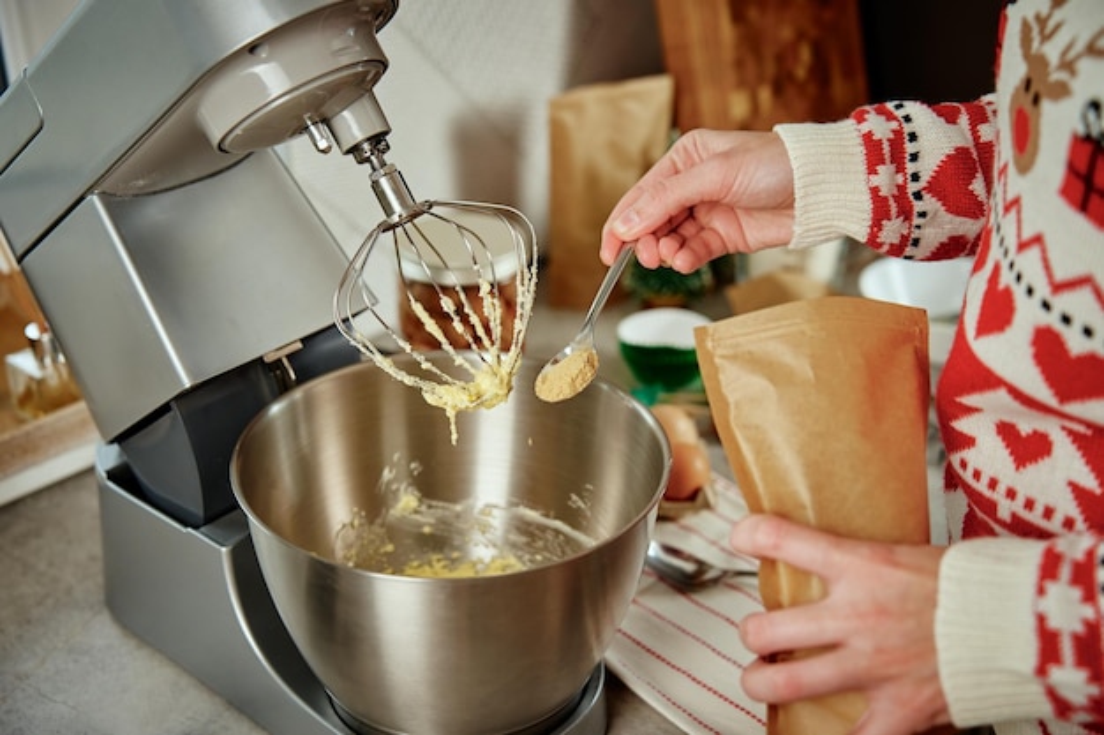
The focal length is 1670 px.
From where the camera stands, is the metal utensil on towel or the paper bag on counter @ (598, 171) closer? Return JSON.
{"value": "metal utensil on towel"}
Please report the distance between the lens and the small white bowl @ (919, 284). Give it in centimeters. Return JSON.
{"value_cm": 135.8}
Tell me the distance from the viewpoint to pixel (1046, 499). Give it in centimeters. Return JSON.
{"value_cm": 78.4}
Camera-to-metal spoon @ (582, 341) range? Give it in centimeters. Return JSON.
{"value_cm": 93.7}
